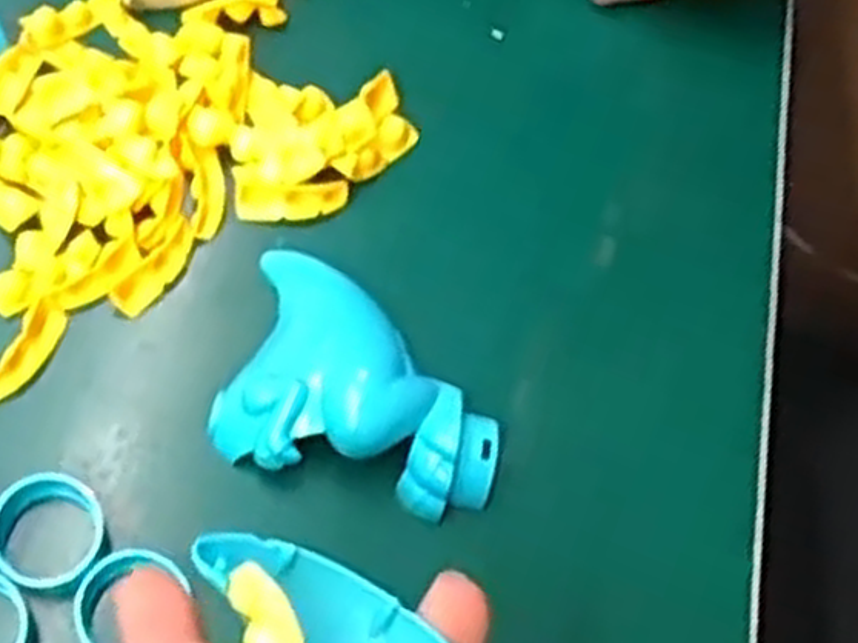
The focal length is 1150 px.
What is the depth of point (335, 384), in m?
0.27
